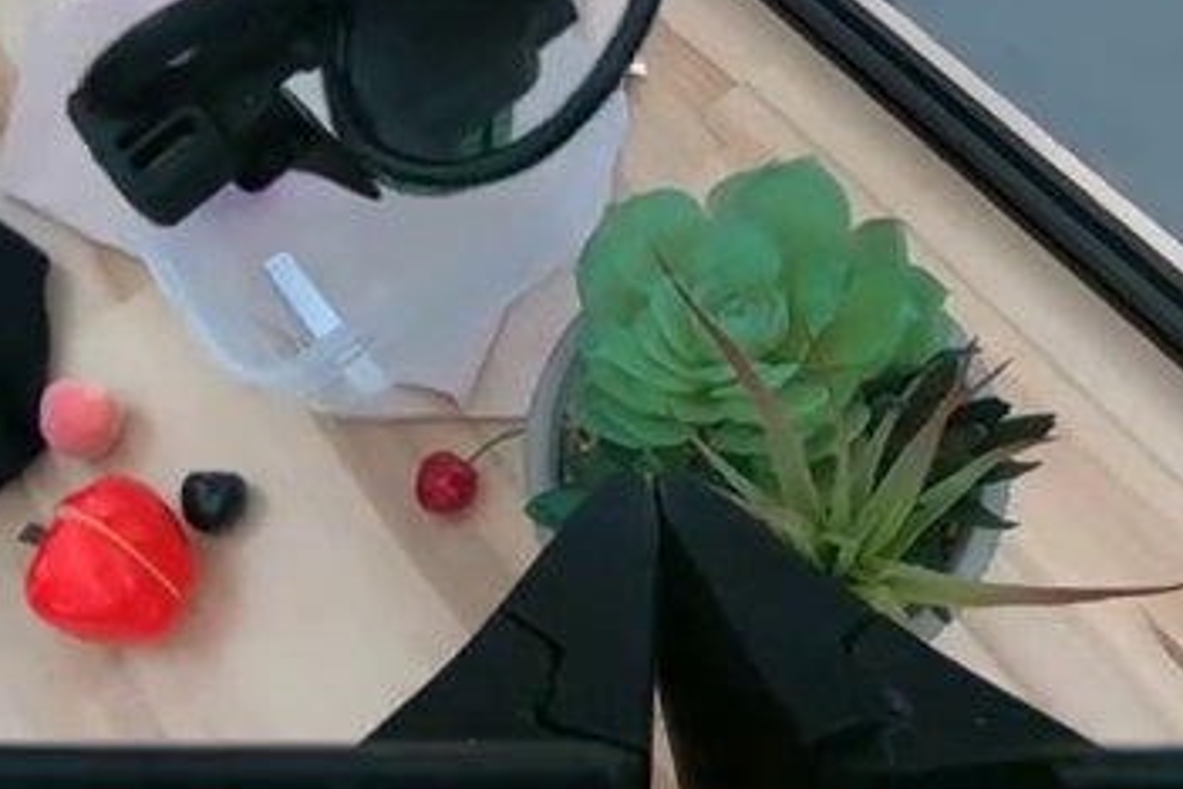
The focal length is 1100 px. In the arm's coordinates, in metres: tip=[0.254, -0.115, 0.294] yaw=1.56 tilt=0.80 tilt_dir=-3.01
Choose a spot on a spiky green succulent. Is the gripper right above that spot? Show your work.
Spiky green succulent: pixel (786, 372)
Spot straight below the gripper: (712, 752)
Offset right in the image ≈ 0.024 m
Offset up in the image ≈ 0.076 m
Image right, in the arm's axes = (cos(yaw), sin(yaw)) = (cos(1.56), sin(1.56)) = (0.011, 1.000)
Image up, in the arm's axes = (-sin(yaw), cos(yaw)) = (-1.000, 0.011)
Move = offset right * image right + offset up * image up = 0.024 * (0.011, 1.000) + 0.076 * (-1.000, 0.011) = (-0.076, 0.025) m
Target = tip + move = (0.254, -0.115) + (-0.076, 0.025) = (0.178, -0.090) m
Distance to move = sqrt((-0.076)^2 + 0.025^2) = 0.080 m
Lined up (within 0.02 m)? 0.080 >= 0.02, so no
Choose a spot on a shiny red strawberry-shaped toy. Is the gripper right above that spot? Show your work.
Shiny red strawberry-shaped toy: pixel (112, 558)
Spot straight below the gripper: (712, 752)
Offset right in the image ≈ -0.204 m
Offset up in the image ≈ 0.061 m
Image right, in the arm's axes = (cos(yaw), sin(yaw)) = (cos(1.56), sin(1.56)) = (0.011, 1.000)
Image up, in the arm's axes = (-sin(yaw), cos(yaw)) = (-1.000, 0.011)
Move = offset right * image right + offset up * image up = -0.204 * (0.011, 1.000) + 0.061 * (-1.000, 0.011) = (-0.063, -0.203) m
Target = tip + move = (0.254, -0.115) + (-0.063, -0.203) = (0.191, -0.318) m
Distance to move = sqrt((-0.063)^2 + (-0.203)^2) = 0.213 m
Lined up (within 0.02 m)? 0.213 >= 0.02, so no
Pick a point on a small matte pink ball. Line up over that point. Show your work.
Small matte pink ball: pixel (82, 413)
Spot straight below the gripper: (712, 752)
Offset right in the image ≈ -0.239 m
Offset up in the image ≈ 0.123 m
Image right, in the arm's axes = (cos(yaw), sin(yaw)) = (cos(1.56), sin(1.56)) = (0.011, 1.000)
Image up, in the arm's axes = (-sin(yaw), cos(yaw)) = (-1.000, 0.011)
Move = offset right * image right + offset up * image up = -0.239 * (0.011, 1.000) + 0.123 * (-1.000, 0.011) = (-0.126, -0.238) m
Target = tip + move = (0.254, -0.115) + (-0.126, -0.238) = (0.128, -0.353) m
Distance to move = sqrt((-0.126)^2 + (-0.238)^2) = 0.269 m
Lined up before moving (within 0.02 m)? 0.269 >= 0.02, so no
